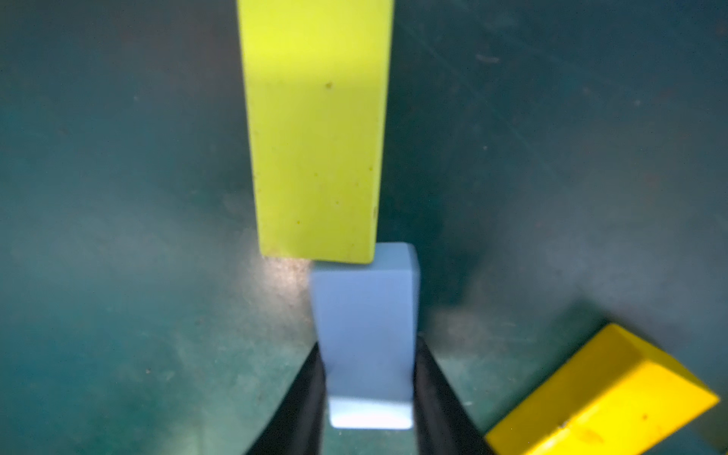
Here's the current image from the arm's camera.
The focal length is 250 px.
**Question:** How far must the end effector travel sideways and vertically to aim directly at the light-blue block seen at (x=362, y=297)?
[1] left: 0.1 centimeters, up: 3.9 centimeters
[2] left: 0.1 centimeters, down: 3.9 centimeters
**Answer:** 1

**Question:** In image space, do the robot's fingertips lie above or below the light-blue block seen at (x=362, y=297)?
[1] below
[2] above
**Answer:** 1

